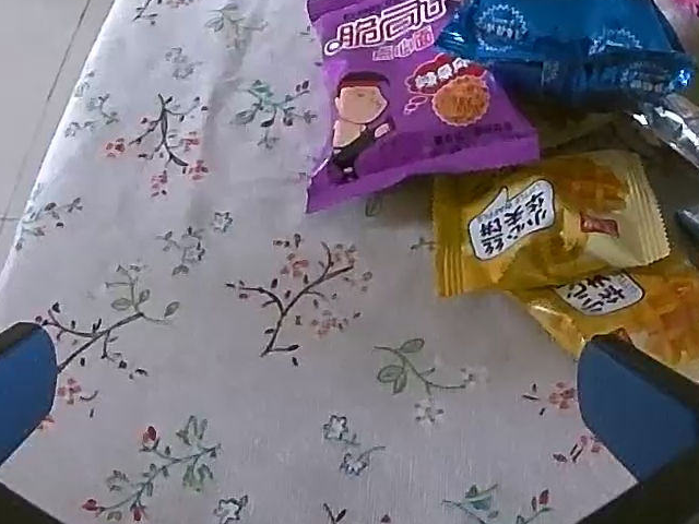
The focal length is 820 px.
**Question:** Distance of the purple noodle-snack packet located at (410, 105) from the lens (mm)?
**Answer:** Estimated at 316 mm.

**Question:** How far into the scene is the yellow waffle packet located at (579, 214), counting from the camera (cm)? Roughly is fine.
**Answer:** The depth is 28 cm.

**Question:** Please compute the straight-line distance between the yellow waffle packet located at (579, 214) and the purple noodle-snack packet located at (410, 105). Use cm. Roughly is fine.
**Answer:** Roughly 8 cm.

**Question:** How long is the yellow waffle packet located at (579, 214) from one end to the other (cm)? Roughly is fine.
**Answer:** It's about 8 cm long.

